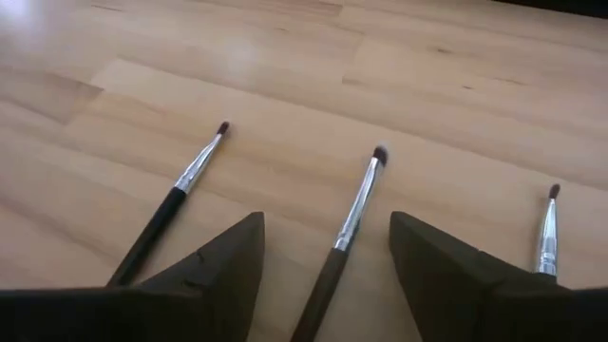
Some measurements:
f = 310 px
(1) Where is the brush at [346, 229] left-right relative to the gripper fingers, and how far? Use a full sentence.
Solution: Taken left-right from the claw, the brush at [346, 229] is located 0.5 centimetres right.
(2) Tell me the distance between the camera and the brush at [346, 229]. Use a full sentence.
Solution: From the lens, the brush at [346, 229] is about 10.8 centimetres away.
